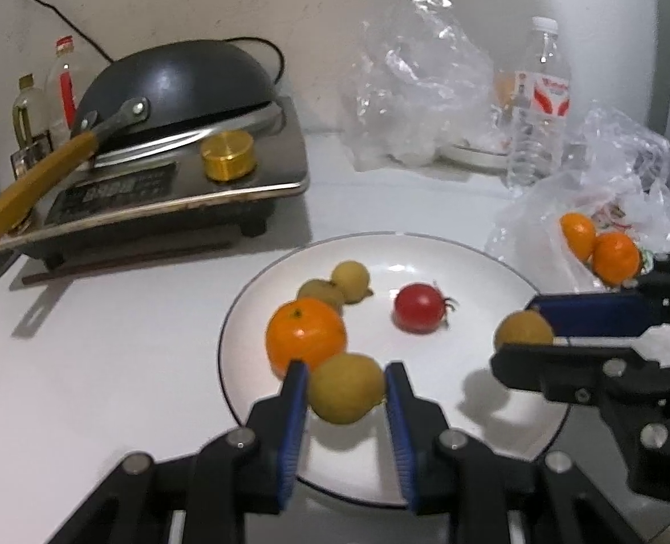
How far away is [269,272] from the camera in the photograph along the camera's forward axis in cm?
20.4

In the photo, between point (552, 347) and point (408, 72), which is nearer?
point (552, 347)

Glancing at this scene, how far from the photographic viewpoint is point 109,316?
8.73 inches

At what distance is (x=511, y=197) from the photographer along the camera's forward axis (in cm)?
37.8

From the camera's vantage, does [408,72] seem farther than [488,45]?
No

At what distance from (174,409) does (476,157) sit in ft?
1.440

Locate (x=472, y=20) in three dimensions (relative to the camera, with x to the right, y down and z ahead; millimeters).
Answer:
(267, -501, 519)

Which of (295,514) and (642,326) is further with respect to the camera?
(295,514)

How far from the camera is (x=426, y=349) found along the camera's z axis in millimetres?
184

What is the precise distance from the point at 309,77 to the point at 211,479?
25.77 inches

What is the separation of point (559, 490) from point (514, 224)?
0.247m

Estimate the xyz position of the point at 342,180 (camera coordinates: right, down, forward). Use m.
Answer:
(0.009, -0.110, 0.410)

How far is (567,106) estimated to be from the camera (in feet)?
0.993

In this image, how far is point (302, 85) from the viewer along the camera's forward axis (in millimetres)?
584

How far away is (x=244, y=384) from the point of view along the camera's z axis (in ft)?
0.486

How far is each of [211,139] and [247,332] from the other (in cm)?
14.4

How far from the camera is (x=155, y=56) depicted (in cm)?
31.2
